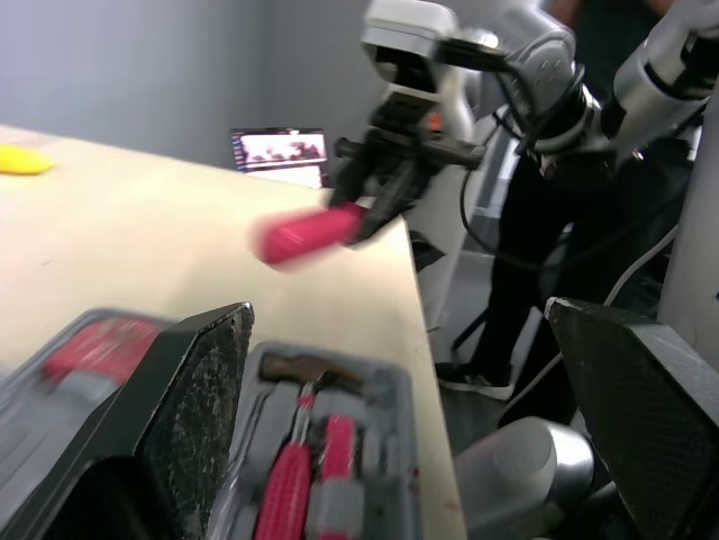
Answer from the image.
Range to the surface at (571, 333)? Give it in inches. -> About 3.8 in.
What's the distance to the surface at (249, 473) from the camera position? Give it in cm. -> 22.9 cm.
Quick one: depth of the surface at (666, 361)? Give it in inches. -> Close to 2.6 in.
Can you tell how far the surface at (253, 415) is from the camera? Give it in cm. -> 26.2 cm or so.
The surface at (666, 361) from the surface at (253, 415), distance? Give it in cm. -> I'd say 23.6 cm.
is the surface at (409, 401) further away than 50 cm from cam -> nope
